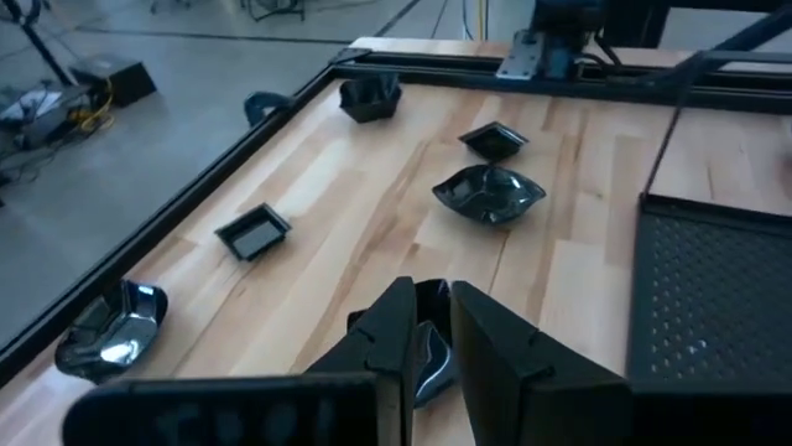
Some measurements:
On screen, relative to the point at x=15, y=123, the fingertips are lower.
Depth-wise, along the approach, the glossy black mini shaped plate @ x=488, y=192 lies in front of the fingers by 0.301 m.
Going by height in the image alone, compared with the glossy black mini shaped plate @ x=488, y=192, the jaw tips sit lower.
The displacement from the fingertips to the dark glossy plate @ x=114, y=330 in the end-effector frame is 0.258 m left, 0.146 m down and 0.194 m forward.
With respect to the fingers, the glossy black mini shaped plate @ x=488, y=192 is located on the right.
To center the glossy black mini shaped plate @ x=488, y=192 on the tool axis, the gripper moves 0.079 m right and 0.052 m down.
